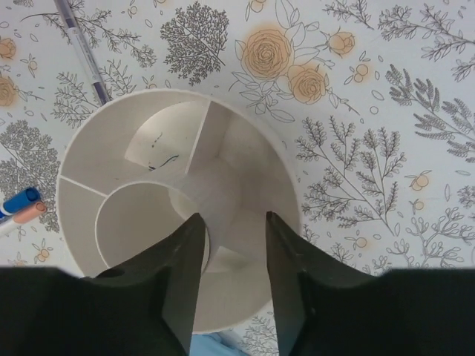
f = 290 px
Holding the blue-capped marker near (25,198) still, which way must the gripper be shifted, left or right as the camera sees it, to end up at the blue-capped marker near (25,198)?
left
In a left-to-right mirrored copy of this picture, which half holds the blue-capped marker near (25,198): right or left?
right
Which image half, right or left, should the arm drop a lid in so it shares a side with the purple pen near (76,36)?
left
